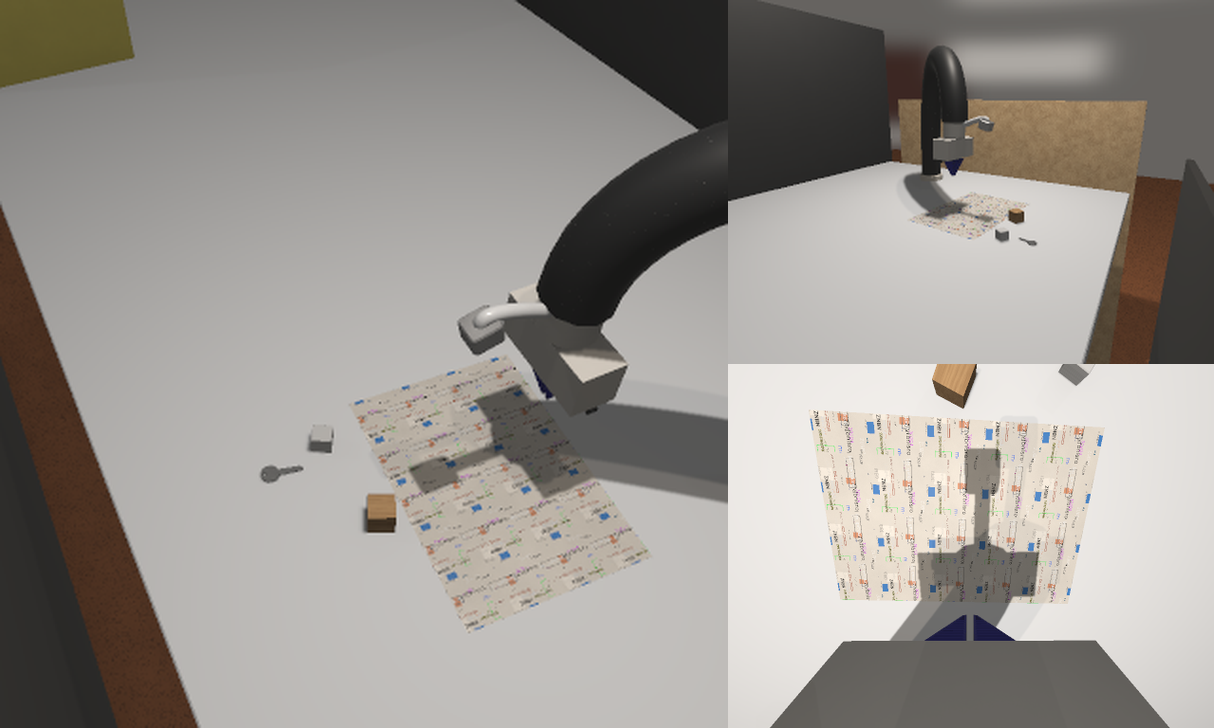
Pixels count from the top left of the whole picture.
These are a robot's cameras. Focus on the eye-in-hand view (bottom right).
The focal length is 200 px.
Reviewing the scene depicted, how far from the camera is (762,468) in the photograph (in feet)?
0.671

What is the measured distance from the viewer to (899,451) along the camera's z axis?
8.03 inches

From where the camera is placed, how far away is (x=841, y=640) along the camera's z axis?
0.883 ft

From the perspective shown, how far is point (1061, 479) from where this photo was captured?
0.217 meters

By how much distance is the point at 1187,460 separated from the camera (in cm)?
21.7

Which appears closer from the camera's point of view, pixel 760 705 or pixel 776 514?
pixel 776 514

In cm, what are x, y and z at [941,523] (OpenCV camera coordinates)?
(-3.3, -2.6, 22.7)

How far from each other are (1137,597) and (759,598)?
0.491 m

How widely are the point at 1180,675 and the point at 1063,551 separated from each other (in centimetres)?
29.9

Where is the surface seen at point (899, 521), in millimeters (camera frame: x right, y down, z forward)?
(-82, -28, 225)

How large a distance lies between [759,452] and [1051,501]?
1.021 ft

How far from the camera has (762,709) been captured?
30.0 centimetres

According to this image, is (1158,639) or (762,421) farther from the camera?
(1158,639)

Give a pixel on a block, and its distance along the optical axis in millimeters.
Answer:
[954, 382], 165 millimeters

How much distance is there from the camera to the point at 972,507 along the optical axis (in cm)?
22.3

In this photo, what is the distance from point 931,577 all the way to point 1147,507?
0.271m

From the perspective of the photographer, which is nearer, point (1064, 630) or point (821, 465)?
point (821, 465)

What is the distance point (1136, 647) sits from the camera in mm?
290
